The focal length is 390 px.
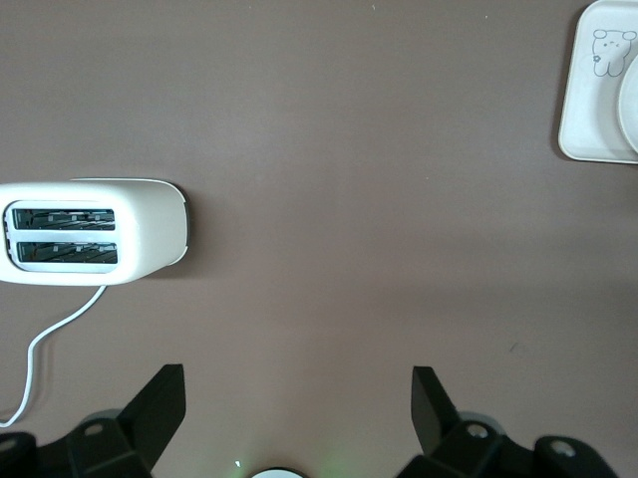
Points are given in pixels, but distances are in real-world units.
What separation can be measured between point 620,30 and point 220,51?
58.8 cm

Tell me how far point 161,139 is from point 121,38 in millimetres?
162

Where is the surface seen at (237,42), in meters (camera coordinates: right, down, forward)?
(-0.128, -0.305, 0.581)

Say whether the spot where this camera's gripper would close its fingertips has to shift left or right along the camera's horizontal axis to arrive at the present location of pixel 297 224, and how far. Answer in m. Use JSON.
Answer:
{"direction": "left", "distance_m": 0.029}

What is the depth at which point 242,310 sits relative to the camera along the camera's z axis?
2.113 feet

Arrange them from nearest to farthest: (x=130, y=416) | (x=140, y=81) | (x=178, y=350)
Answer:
(x=130, y=416)
(x=140, y=81)
(x=178, y=350)

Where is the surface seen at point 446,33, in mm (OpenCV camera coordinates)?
(184, -312, 569)

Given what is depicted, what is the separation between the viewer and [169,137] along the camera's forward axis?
1.988 ft

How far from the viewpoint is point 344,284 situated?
63.2cm

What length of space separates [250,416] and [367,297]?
0.296m

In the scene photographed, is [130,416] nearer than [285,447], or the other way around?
[130,416]

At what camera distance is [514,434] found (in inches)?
26.02

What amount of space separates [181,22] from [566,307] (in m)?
0.753

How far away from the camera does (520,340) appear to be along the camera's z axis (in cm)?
63.6

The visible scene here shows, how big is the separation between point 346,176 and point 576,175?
14.04 inches

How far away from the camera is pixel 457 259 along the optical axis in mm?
619

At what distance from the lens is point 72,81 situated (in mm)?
598

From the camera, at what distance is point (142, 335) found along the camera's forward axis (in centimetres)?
65.7

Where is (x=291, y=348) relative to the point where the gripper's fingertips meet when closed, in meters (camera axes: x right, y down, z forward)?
(-0.041, 0.115, 0.487)

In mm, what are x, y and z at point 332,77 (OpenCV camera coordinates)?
(16, -252, 584)

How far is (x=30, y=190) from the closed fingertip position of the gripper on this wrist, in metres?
0.472

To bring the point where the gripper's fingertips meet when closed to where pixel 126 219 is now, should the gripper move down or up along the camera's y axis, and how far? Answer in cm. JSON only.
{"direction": "up", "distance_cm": 9.1}

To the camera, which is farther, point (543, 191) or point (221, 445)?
point (221, 445)

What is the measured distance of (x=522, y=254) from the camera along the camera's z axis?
0.614 m

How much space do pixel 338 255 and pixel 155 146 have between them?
1.111 ft

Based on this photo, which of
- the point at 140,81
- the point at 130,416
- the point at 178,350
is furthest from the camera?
the point at 178,350

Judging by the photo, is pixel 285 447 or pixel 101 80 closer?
pixel 101 80
